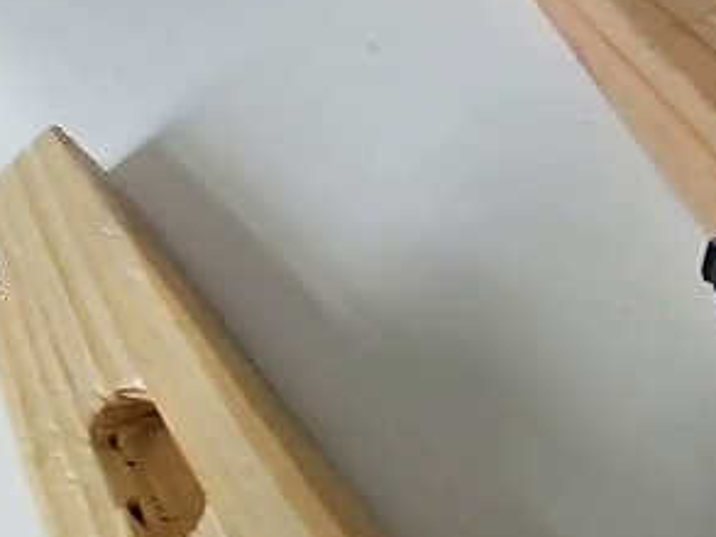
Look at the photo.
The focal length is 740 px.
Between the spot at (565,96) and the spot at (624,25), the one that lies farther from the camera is the spot at (565,96).
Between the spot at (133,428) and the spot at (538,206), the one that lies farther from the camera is the spot at (538,206).
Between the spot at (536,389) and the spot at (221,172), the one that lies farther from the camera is the spot at (221,172).
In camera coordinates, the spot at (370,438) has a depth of 0.127 m.
